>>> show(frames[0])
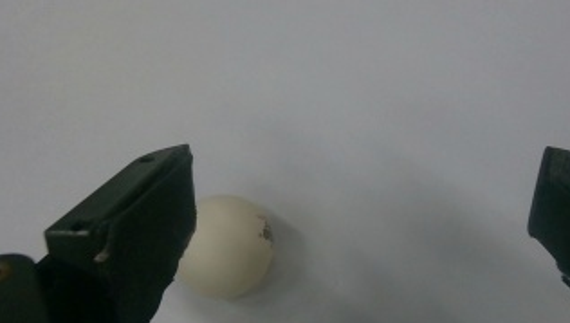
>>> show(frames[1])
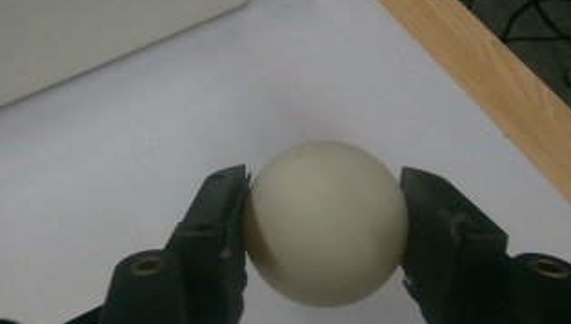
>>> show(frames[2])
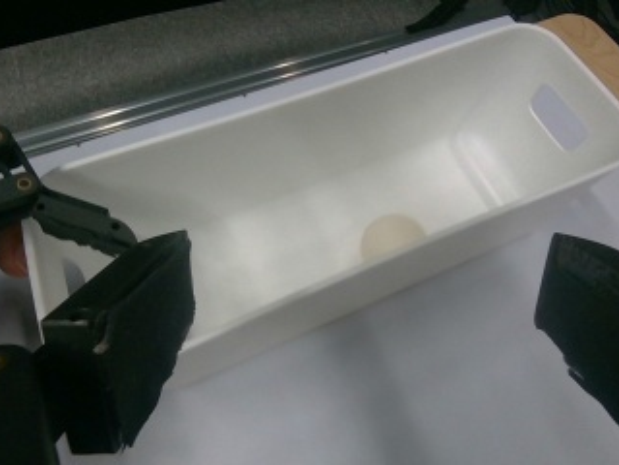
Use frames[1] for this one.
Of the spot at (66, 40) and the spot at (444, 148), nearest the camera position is the spot at (66, 40).
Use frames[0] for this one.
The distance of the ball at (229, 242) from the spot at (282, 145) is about 2.9 in.
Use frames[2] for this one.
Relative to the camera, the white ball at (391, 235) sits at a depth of 10.5 in.
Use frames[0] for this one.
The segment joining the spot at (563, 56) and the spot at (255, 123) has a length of 7.7 in.
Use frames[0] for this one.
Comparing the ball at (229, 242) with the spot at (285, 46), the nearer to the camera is the ball at (229, 242).
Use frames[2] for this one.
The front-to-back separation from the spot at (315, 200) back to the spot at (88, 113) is 34.6 in.
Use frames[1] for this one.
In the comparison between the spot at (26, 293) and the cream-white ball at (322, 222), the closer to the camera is the cream-white ball at (322, 222).
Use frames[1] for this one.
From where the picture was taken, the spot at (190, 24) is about 12.5 in away.
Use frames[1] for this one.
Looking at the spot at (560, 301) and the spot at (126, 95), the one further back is the spot at (126, 95).
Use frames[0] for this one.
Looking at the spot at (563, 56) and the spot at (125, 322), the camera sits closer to the spot at (125, 322).
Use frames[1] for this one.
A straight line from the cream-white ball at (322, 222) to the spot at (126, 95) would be 10.0 in long.
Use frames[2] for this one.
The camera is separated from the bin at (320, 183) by 11.2 in.
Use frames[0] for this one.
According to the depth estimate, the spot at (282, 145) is 8.2 in from the camera.
